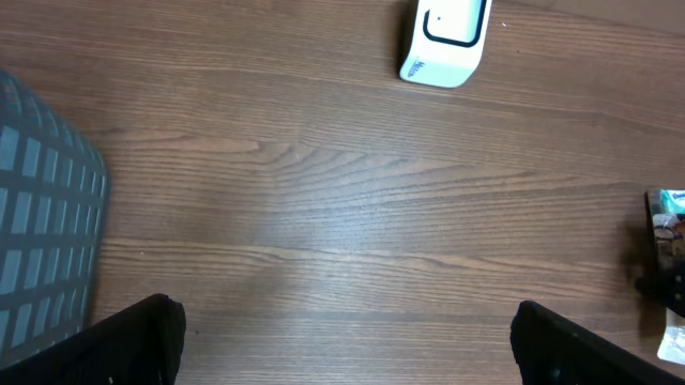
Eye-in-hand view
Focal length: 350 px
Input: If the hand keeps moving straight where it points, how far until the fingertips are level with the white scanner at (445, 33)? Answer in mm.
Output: 378
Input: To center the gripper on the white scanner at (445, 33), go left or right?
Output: right
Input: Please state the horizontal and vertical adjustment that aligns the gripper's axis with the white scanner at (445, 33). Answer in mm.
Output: right 119, up 63
